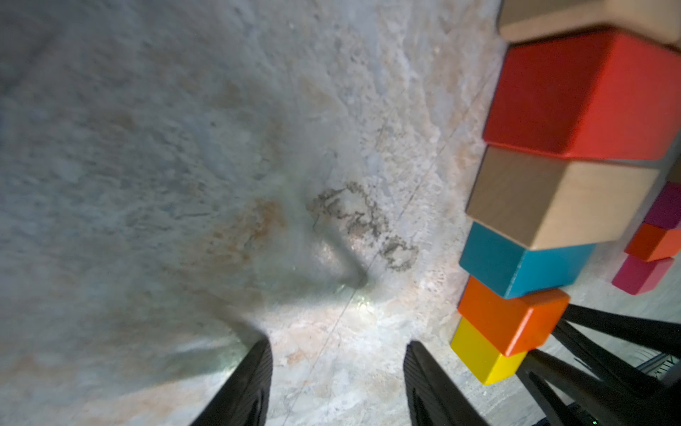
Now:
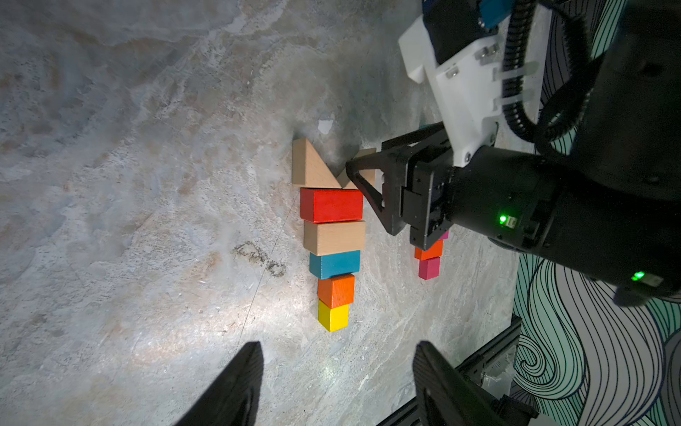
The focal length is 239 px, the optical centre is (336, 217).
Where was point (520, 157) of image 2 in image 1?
moved
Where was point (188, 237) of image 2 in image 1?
[194, 148]
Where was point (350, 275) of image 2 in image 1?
[559, 293]
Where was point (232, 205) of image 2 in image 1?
[329, 62]
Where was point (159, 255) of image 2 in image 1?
[110, 194]
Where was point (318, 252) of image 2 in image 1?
[529, 242]
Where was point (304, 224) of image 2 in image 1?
[483, 157]
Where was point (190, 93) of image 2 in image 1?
out of view
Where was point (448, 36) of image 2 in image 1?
moved
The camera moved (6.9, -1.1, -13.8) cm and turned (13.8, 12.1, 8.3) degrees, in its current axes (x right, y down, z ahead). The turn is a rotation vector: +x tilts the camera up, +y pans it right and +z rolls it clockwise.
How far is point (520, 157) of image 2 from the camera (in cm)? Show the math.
Match in image 1: it moved, so can't triangulate
Depth by eye ≈ 16.0 cm
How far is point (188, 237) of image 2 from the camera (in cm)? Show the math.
Match in image 1: (194, 148)
Lens distortion: small
Without the rotation = (194, 148) rotated by (-13.8, -12.1, -8.3) degrees = (115, 229)
Parallax in x = 115 − 188 = -73 px
Pixels from centre = 115 − 336 = -221 px
Depth = (focal length × move right − pixels from centre × move ahead) / parallax = (239 × 6.9 − (-221) × (-13.8)) / (-73) = (1649.1 − 3049.8) / (-73) = -1400.7 / (-73) = 19.2 cm
